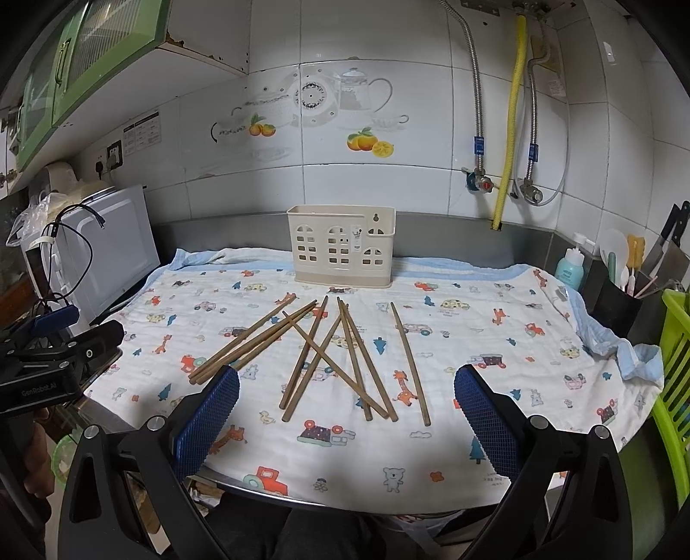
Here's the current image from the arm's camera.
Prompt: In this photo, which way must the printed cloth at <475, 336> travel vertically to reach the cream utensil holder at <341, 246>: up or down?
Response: up

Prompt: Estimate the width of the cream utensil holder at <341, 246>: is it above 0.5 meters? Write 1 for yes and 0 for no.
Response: 0

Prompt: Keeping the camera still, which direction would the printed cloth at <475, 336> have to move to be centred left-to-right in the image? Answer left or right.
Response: left

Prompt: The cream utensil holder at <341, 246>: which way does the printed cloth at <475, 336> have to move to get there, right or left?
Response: left

